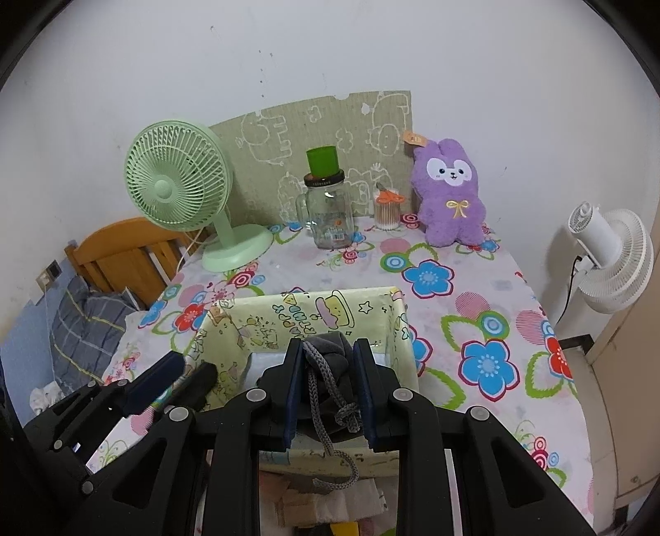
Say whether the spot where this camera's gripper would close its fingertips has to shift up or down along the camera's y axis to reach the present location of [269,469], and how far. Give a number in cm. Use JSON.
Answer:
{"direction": "down", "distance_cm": 11.9}

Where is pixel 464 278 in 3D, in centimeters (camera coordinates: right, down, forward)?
(21.4, -0.7, 35.9)

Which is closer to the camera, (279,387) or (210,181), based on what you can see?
(279,387)

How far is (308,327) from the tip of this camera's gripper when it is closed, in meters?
0.14

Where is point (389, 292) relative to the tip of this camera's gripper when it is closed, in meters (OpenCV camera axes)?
(0.056, -0.028, 0.101)

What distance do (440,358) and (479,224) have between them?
0.28 metres

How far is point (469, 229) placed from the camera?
40.0 cm

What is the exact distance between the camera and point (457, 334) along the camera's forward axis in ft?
0.94

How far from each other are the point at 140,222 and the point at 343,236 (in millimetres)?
638

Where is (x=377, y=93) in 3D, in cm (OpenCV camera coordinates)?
(9.7, -37.5, 39.4)

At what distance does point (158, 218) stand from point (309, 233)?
1.043ft

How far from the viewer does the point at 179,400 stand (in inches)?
4.05

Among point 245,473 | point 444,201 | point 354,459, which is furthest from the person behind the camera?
point 444,201

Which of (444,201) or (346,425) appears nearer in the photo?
(346,425)

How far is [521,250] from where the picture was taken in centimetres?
55.7

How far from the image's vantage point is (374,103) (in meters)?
0.41

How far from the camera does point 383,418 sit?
0.228 feet

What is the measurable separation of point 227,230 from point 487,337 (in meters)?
0.51

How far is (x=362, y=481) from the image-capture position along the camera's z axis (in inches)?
6.40

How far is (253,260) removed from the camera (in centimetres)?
50.1

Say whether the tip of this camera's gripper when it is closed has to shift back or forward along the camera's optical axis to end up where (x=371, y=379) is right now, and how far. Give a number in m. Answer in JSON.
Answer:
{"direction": "back", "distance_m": 0.045}

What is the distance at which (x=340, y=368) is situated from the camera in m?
0.10

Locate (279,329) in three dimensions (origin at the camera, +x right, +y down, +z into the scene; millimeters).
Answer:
(-51, 49, 264)

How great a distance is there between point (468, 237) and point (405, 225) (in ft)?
0.47

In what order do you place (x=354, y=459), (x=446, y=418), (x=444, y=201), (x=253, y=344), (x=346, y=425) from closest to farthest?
1. (x=446, y=418)
2. (x=346, y=425)
3. (x=354, y=459)
4. (x=253, y=344)
5. (x=444, y=201)

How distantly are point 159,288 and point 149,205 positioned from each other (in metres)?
0.57

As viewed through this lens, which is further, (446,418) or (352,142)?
(352,142)
